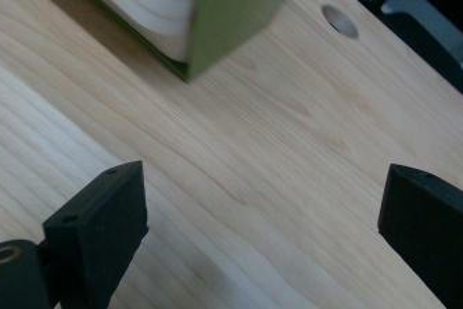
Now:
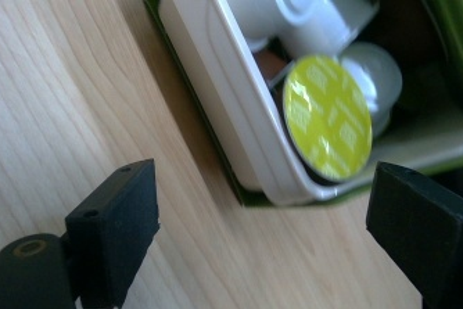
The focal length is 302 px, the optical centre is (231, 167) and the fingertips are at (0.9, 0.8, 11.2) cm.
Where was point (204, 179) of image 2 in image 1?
[132, 69]
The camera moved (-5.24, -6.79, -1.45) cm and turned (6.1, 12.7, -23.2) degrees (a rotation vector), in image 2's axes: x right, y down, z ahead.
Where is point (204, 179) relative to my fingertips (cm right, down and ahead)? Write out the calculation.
Same point in image 1: (132, 69)
Lens distortion: small
With the camera's turn undone = (132, 69) rotated by (-6.1, -12.7, 23.2) degrees = (103, 50)
Shift in y = 50 − 179 = -129 px
Pixels from centre = 50 − 167 = -117 px
Depth = (focal length × move down − pixels from centre × move ahead) / shift = (302 × (-6.79) − (-117) × (-1.45)) / (-129) = (-2050.58 − 169.65) / (-129) = -2220.23 / (-129) = 17.2 cm
Right of the camera = (x − centre x) × depth / focal length = (204 − 231) × 17.2 / 302 = -1.5 cm
Down from the camera = (y − centre y) × depth / focal length = (179 − 167) × 17.2 / 302 = 0.7 cm
From the fingertips = (right, down, depth) − fingertips = (-1.5, 0.7, 17.2) − (0.9, 0.8, 11.2) = (-2.4, -0.1, 6.0) cm
Would the fingertips close on that exact spot? no
